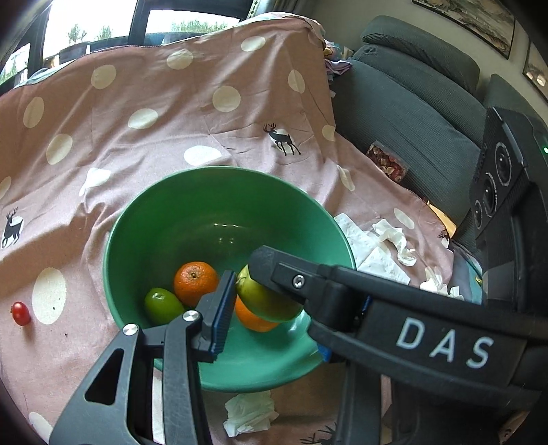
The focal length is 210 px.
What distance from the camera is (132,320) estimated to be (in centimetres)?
10.8

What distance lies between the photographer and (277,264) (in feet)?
0.297

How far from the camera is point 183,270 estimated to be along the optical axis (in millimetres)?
170

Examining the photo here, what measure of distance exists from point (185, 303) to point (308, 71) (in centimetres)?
58.6

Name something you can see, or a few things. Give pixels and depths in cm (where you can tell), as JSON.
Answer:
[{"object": "red cherry tomato", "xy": [21, 313]}, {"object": "small oval green fruit", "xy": [163, 305], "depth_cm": 14.6}, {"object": "pink cloth", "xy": [154, 137], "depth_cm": 33.4}]

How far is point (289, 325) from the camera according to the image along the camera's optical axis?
0.190 meters

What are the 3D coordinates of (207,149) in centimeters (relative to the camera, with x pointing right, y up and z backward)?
(-12.4, 13.7, -35.6)

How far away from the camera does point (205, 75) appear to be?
0.393m

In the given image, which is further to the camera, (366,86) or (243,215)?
(366,86)

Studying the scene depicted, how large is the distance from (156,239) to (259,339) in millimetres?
137

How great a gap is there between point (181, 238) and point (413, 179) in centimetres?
57.6

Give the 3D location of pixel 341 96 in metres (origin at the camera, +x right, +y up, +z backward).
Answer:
(0.217, 0.416, -0.568)

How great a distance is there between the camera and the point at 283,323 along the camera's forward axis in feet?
0.624

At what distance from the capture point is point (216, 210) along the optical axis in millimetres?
227

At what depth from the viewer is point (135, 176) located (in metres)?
0.264

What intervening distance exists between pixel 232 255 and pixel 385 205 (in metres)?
0.393

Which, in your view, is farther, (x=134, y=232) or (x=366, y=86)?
(x=366, y=86)

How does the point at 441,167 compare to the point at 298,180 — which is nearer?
the point at 298,180
